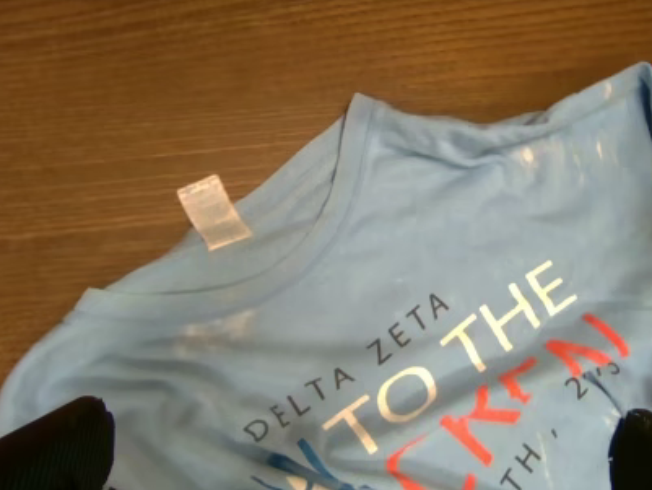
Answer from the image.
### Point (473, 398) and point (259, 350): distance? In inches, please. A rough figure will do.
The direct distance between point (473, 398) and point (259, 350) works out to 5 inches.

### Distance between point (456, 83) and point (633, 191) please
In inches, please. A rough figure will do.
The distance from point (456, 83) to point (633, 191) is 6 inches.

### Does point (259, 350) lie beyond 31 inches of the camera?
No.

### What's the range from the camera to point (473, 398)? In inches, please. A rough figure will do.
By my estimate, point (473, 398) is 13 inches from the camera.

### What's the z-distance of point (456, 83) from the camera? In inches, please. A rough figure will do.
The z-distance from the camera to point (456, 83) is 14 inches.

